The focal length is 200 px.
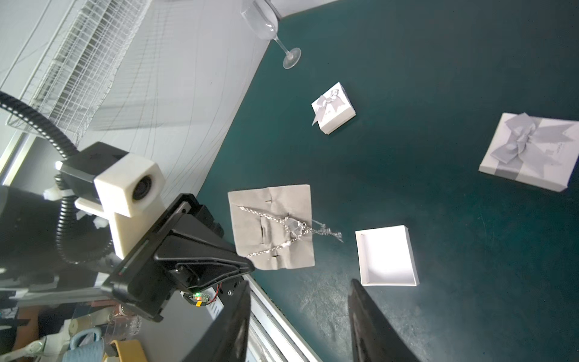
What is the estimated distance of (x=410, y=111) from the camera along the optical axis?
0.359 meters

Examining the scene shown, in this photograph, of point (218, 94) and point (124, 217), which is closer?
point (124, 217)

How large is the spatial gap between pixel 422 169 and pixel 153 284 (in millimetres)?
363

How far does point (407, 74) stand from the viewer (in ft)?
1.269

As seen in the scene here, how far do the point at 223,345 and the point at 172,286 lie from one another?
0.154 m

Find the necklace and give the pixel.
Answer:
(294, 227)

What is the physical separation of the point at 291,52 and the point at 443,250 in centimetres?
62.5

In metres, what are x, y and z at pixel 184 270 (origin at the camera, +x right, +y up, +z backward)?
(-0.099, -0.078, -0.182)

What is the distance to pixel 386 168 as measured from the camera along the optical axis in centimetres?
35.3

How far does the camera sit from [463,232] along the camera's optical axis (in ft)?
0.875

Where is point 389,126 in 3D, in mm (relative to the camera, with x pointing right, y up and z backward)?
(174, 87, -374)

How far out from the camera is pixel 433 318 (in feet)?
0.843

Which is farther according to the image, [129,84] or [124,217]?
[129,84]

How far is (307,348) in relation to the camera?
334 mm

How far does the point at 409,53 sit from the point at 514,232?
32.9 centimetres

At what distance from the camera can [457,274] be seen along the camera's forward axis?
25.7cm

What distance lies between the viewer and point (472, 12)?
0.352 m

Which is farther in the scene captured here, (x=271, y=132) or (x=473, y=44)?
(x=271, y=132)
